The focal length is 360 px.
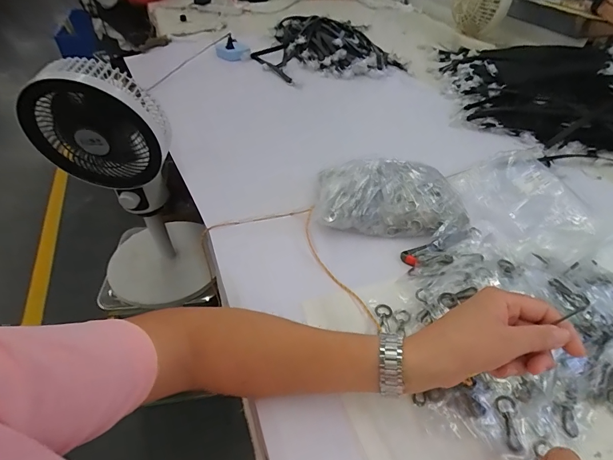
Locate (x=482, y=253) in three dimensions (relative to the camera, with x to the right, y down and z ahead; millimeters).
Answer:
(254, 34, 514)

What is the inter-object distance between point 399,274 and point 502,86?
75.0cm

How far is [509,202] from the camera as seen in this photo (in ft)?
1.99

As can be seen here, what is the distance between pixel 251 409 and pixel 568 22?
1.82 meters

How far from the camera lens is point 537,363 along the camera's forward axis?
32.8cm

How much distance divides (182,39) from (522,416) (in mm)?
1482

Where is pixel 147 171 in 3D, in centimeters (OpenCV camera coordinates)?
(-29.0, -10.6, 67.6)

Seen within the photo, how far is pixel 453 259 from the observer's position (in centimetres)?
51.1

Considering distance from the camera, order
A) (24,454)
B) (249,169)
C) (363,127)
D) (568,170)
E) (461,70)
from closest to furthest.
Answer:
1. (24,454)
2. (568,170)
3. (461,70)
4. (363,127)
5. (249,169)

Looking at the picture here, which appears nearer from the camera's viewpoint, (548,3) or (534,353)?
(534,353)

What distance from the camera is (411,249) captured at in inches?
21.88

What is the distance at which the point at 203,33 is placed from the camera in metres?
1.44

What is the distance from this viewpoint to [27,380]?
23.4cm

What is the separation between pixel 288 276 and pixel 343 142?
0.88 metres

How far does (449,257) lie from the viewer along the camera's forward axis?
515 mm

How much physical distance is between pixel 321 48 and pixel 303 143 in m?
0.33

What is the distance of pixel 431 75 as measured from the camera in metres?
1.15

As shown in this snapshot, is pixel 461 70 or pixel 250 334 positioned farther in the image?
pixel 461 70

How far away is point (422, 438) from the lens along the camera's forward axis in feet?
1.19

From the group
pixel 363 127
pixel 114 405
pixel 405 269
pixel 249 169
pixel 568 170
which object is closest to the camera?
pixel 114 405

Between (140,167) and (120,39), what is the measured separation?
5.888 ft

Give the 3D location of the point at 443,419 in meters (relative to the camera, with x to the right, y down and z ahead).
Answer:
(0.143, 0.197, 0.372)

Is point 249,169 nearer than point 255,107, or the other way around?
point 255,107
